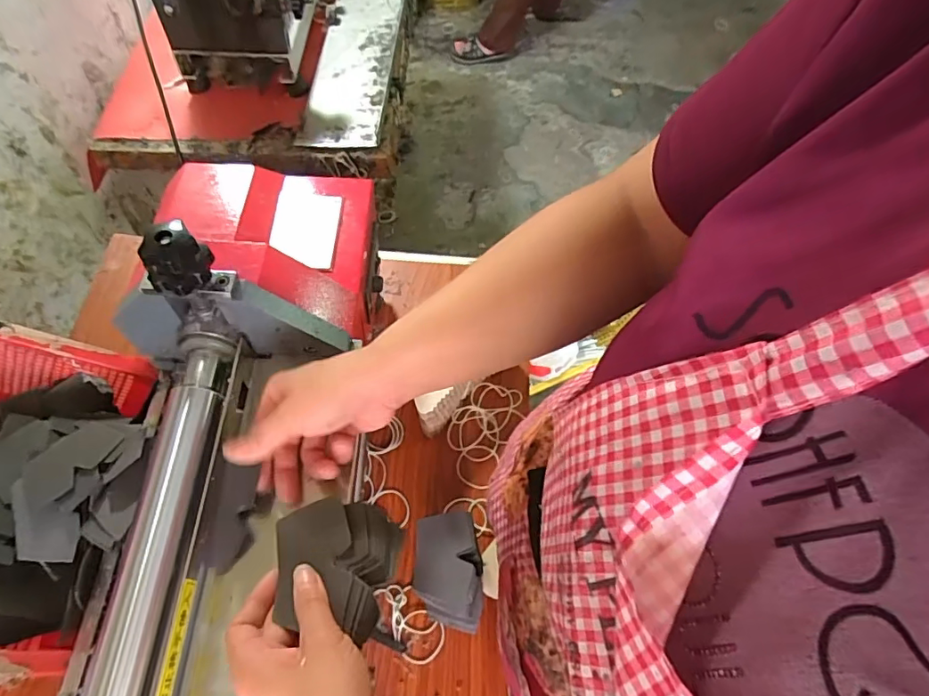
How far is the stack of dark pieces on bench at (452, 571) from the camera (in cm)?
53.2
